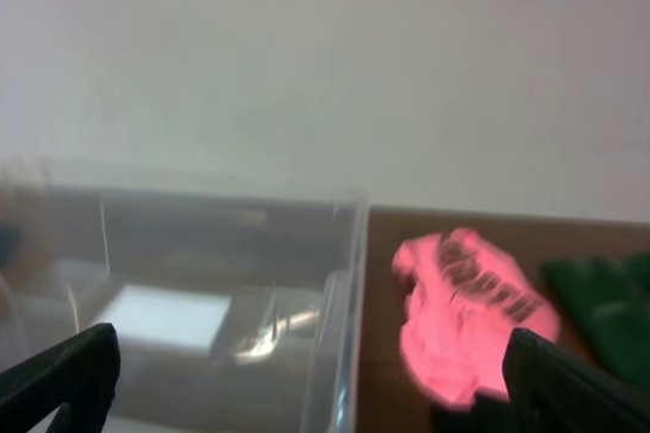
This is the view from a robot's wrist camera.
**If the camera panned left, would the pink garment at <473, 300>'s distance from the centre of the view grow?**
yes

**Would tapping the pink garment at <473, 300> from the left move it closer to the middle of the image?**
no

